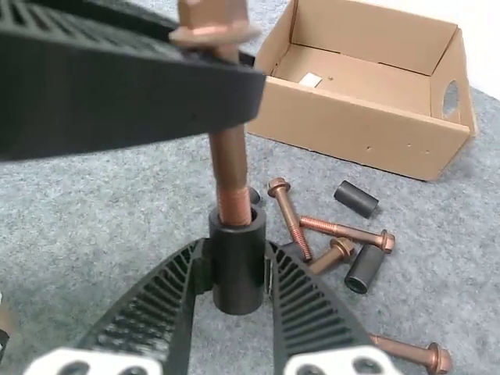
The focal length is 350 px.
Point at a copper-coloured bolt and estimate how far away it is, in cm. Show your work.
Pixel: (384, 240)
Opposite edges: (303, 215), (395, 244)
Span in the image = sqrt((395 - 303)^2 + (244 - 215)^2) = 96 px
True span ≈ 7.4 cm
Distance = focal length * true span / span in the image = 350 * 7.4 / 96 = 27.0 cm
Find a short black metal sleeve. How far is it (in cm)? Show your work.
Pixel: (348, 194)
Opposite edges: (337, 188), (374, 210)
Span in the image = sqrt((374 - 337)^2 + (210 - 188)^2) = 43 px
True span ≈ 3.5 cm
Distance = focal length * true span / span in the image = 350 * 3.5 / 43 = 28.5 cm
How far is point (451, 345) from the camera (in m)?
0.24
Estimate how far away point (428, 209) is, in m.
0.32
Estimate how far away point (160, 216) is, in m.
0.29
